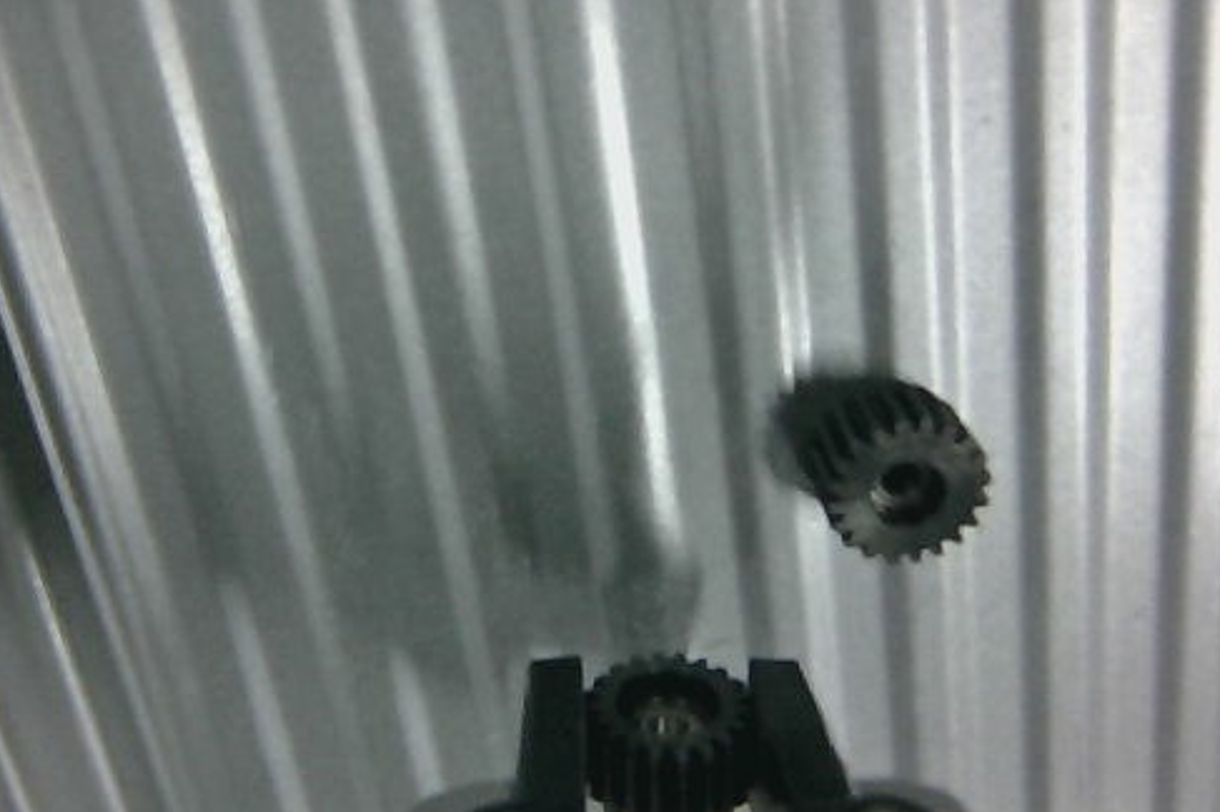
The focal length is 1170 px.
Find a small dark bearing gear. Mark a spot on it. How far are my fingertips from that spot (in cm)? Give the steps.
Where the fingertips would meet: at (664, 733), depth: about 16.0 cm
Small dark bearing gear: at (670, 715), depth: about 14.3 cm
Forward = object depth - fingertip depth = 14.3 - 16.0 = -1.7 cm
Right of the fingertips: about -0.1 cm
Down from the fingertips: about -0.8 cm
Total distance = sqrt(forward^2 + right^2 + down^2) = sqrt((-1.7)^2 + (-0.1)^2 + (-0.8)^2) = 1.9 cm
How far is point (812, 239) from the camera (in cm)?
14.8
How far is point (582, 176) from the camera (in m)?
0.144
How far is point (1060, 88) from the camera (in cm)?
14.4
